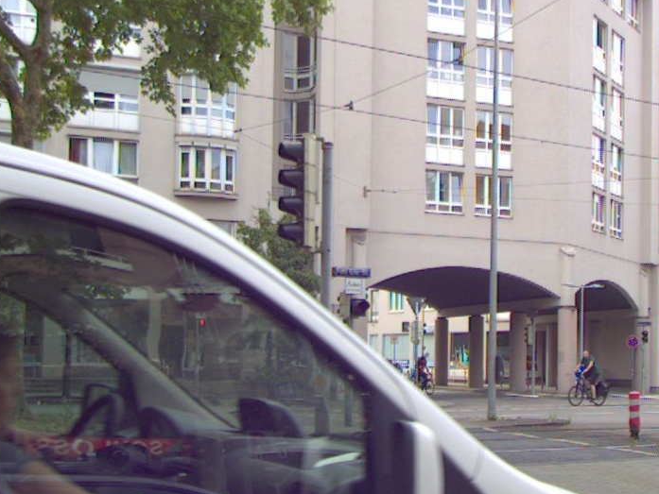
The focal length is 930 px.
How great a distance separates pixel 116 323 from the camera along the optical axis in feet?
11.0

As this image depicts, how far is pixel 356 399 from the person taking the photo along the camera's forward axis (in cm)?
204

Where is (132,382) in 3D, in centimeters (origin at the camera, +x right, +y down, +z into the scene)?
(-74, 49, 346)

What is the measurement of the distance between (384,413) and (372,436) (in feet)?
0.29

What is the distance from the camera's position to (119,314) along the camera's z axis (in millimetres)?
3253

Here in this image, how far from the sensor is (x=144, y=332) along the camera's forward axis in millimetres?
3444

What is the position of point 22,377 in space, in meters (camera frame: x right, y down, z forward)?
(-0.54, 0.22, 1.63)

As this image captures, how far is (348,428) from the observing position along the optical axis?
2.00 metres

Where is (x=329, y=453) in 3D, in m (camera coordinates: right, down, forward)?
(0.00, 0.53, 2.43)

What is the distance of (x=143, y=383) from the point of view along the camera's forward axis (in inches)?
135

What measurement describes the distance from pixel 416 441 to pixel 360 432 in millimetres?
149

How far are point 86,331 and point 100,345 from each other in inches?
2.6

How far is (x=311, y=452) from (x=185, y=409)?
41.9 inches

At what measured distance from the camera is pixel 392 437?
6.10ft

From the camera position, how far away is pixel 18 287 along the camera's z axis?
166 centimetres

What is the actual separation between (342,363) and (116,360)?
1.59 m

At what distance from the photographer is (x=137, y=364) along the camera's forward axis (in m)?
3.41
